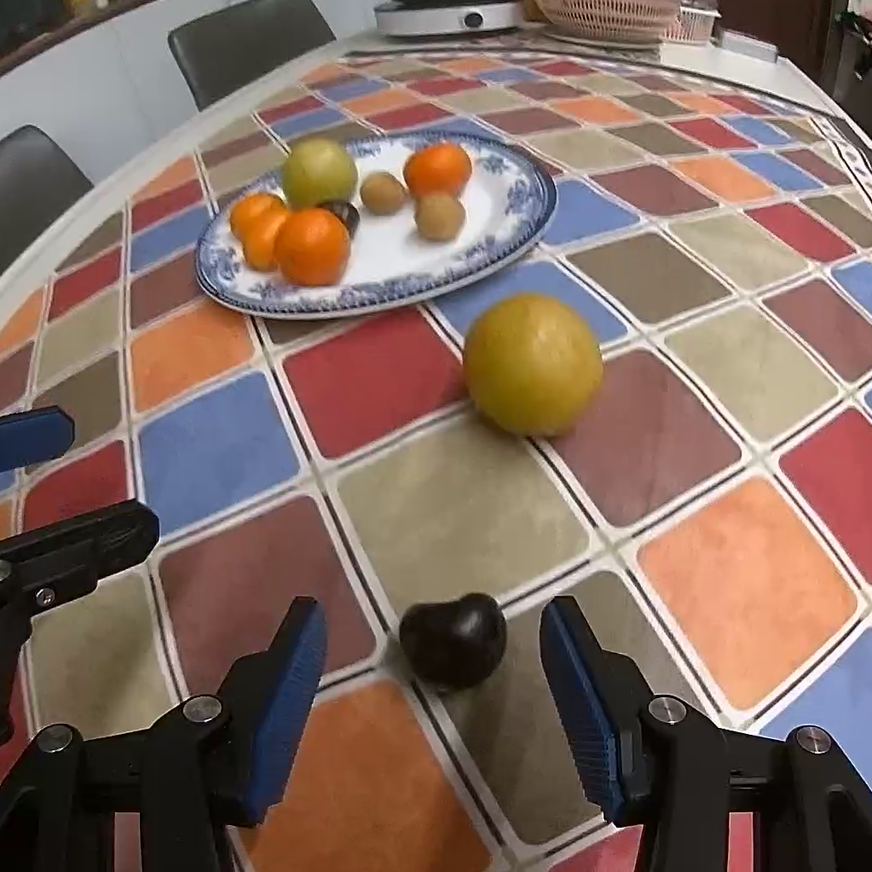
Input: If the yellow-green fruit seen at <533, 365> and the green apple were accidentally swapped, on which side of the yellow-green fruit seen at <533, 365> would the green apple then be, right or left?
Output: right
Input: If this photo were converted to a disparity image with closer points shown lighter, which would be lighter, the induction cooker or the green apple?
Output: the green apple
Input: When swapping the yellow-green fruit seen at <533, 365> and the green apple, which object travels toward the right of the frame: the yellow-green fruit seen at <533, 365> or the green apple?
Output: the green apple
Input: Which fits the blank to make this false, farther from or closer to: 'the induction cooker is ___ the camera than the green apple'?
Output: closer to
